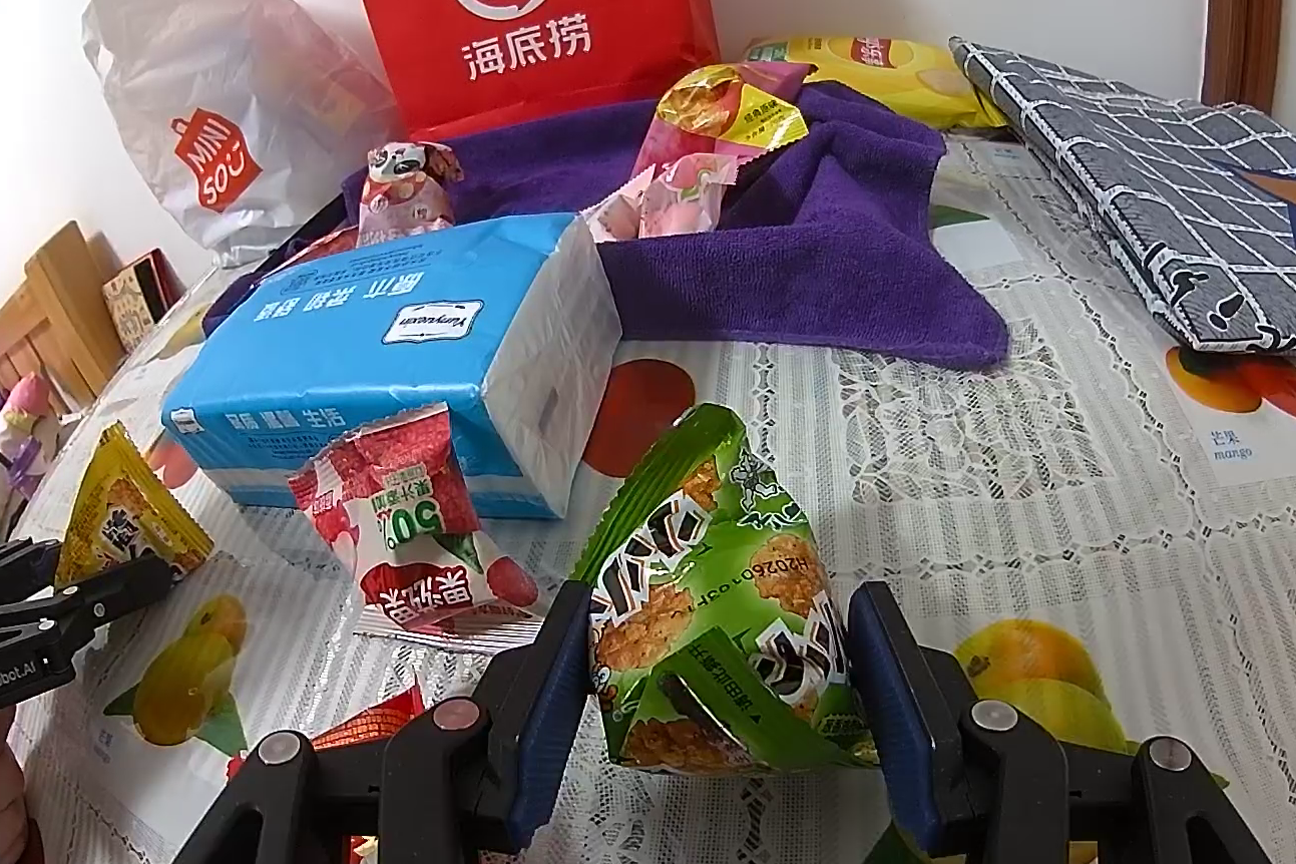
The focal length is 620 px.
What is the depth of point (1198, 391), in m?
0.164
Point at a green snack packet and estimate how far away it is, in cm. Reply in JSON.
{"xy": [714, 610], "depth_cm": 9.5}
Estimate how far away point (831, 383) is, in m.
0.192
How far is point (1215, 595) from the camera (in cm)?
11.9
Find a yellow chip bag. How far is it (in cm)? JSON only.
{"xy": [864, 64], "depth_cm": 34.7}
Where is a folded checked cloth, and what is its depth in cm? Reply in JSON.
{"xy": [1215, 209], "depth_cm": 21.6}
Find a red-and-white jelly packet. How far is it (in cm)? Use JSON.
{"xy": [403, 530], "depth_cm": 12.4}
